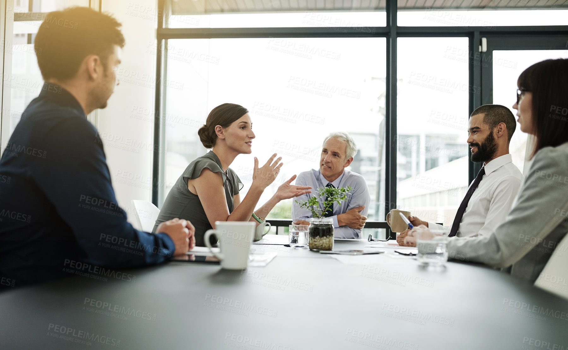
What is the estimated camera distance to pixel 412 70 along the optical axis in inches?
154

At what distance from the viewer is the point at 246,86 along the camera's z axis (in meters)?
4.11

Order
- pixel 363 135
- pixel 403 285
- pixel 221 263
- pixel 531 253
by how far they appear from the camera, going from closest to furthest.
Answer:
pixel 403 285, pixel 221 263, pixel 531 253, pixel 363 135

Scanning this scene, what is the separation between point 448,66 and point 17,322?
4.12 meters

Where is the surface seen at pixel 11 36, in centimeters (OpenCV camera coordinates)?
(-177, -90, 252)

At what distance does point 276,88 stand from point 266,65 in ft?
0.90

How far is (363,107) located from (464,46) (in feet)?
3.91

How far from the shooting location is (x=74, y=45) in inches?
41.8

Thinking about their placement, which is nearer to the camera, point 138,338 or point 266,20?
point 138,338

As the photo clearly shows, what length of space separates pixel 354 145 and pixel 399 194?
879 millimetres

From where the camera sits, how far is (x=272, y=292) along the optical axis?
0.75 m

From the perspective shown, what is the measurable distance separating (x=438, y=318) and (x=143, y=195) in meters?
3.79

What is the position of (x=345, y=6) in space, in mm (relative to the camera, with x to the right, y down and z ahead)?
(642, -1759, 4023)

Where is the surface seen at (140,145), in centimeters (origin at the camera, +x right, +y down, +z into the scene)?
(-146, -30, 393)

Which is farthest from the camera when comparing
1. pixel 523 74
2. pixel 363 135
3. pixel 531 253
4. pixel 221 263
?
pixel 363 135

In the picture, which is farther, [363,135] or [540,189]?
[363,135]

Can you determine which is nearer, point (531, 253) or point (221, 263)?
point (221, 263)

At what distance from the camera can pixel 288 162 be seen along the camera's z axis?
392cm

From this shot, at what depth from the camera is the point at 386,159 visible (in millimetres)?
3844

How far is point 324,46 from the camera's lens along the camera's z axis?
13.2ft

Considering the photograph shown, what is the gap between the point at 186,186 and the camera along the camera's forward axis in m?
1.98

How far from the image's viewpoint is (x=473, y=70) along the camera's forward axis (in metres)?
3.82

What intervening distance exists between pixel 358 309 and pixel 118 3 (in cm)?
407
